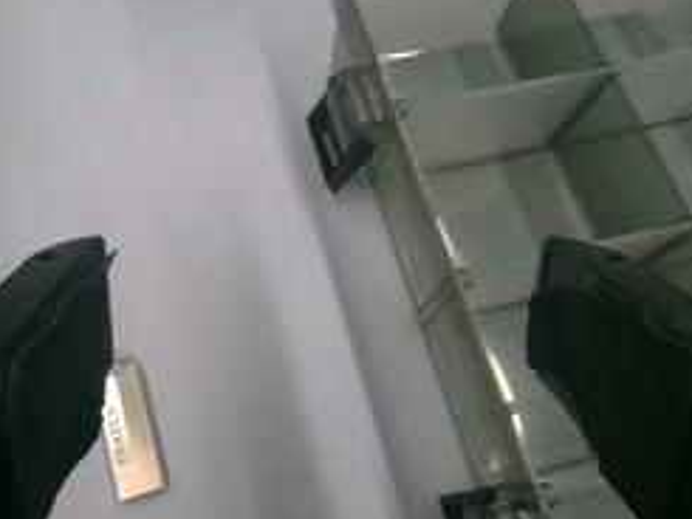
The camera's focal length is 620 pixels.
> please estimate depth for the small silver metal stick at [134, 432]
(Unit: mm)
161 millimetres
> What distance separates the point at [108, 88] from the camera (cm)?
19.9 centimetres
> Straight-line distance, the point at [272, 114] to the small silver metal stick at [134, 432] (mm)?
110 millimetres
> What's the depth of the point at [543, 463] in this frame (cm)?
17.6 centimetres
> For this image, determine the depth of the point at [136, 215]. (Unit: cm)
18.5 centimetres
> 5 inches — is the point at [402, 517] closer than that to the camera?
no
